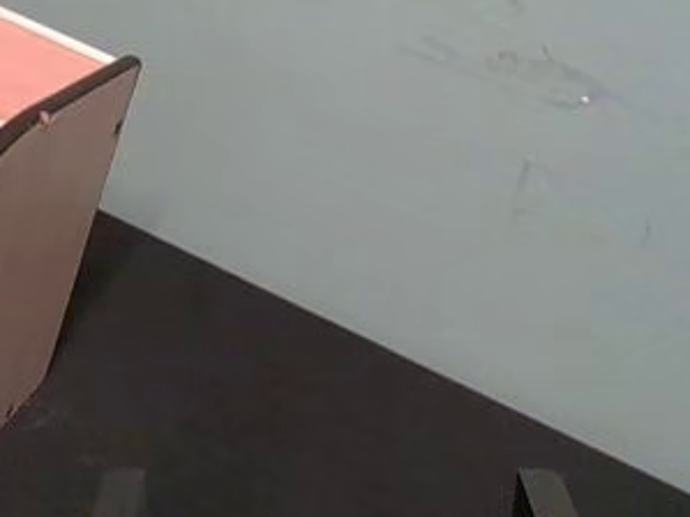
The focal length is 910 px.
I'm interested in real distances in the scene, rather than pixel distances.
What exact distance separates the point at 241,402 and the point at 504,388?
0.531ft

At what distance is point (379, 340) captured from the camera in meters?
0.49

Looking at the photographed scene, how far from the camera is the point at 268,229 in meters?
0.48

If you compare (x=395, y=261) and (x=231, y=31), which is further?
(x=395, y=261)

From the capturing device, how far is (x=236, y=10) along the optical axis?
0.43m

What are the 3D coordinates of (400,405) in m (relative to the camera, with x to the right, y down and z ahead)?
(0.025, 0.067, 0.427)

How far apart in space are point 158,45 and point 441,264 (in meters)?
0.18

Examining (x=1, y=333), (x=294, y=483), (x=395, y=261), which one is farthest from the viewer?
(x=395, y=261)

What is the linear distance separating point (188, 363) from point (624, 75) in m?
0.23

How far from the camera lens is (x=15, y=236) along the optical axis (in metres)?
0.25

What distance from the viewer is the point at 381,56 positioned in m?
0.43

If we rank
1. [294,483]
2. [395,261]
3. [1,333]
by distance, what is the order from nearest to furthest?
[1,333] → [294,483] → [395,261]

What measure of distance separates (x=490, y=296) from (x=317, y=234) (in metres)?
0.09

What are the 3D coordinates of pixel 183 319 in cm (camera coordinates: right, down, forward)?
(-7.5, 2.8, 41.7)

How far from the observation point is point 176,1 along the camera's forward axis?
0.44m

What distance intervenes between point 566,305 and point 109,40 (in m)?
0.27

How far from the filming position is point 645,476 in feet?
1.50

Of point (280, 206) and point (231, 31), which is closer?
point (231, 31)

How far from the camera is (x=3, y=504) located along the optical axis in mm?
294

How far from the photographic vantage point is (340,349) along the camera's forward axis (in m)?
0.45

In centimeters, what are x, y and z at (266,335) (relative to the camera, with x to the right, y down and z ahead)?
(-3.8, 3.6, 43.2)

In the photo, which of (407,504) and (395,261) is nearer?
(407,504)

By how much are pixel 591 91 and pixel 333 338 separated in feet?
0.55
